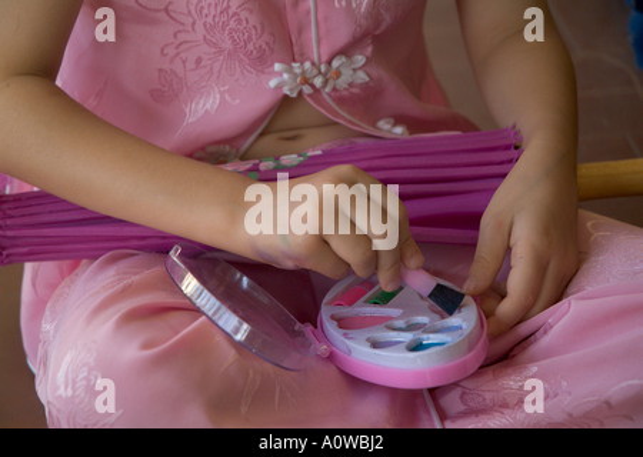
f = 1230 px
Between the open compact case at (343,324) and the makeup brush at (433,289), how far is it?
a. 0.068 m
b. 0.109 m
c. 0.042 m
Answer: c
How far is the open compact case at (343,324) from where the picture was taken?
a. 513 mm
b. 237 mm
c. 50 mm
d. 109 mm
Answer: a
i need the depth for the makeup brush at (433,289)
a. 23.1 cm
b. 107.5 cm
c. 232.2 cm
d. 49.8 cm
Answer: d
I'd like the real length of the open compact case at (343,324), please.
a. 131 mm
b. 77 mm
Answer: a
